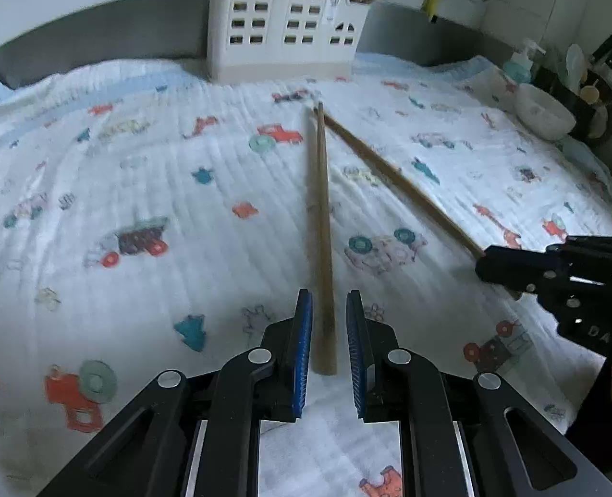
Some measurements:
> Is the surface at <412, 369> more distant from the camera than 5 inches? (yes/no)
No
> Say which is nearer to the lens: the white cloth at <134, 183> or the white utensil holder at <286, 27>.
In this photo, of the white cloth at <134, 183> and the white utensil holder at <286, 27>, the one closer to the camera is the white cloth.
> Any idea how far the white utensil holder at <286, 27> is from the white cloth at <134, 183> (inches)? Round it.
In the real scene, the white utensil holder at <286, 27> and the white cloth at <134, 183> are separated by 9 inches, point to point.
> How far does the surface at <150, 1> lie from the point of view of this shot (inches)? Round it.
In this image, the depth of the surface at <150, 1> is roughly 9 inches.
